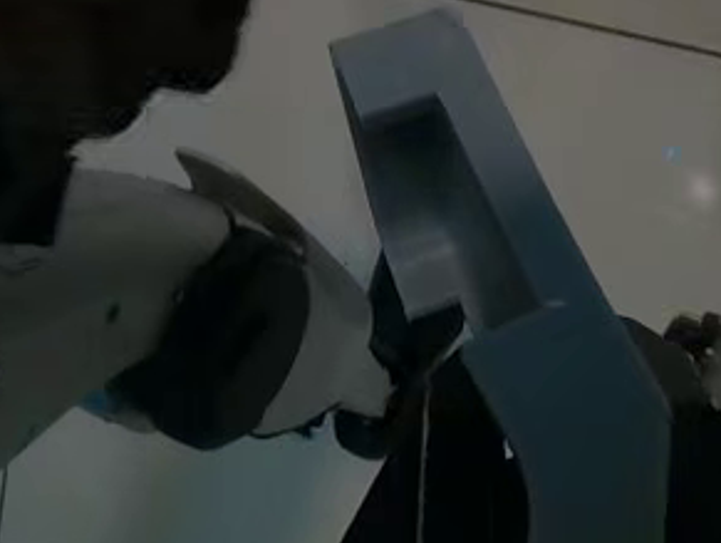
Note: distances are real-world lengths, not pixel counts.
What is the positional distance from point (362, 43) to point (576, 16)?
0.568 metres

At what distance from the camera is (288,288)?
1.225 ft

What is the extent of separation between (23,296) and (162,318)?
7.5cm

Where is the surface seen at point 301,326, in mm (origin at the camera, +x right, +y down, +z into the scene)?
(-22, 20, 384)

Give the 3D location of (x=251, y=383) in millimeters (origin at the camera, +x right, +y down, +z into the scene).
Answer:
(-38, 39, 365)

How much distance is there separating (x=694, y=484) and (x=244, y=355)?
0.958 feet

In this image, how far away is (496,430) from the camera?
0.260 ft

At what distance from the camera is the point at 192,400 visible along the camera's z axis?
1.161ft

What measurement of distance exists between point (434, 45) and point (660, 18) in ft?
1.844

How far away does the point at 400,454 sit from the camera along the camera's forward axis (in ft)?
0.263

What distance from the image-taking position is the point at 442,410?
8.1 centimetres

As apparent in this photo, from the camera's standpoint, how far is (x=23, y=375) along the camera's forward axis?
0.262 meters

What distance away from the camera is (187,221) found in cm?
33.7

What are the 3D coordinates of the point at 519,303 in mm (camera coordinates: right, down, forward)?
(15, 3, 95)

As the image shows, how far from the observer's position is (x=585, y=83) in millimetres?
650

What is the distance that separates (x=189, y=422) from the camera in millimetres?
359
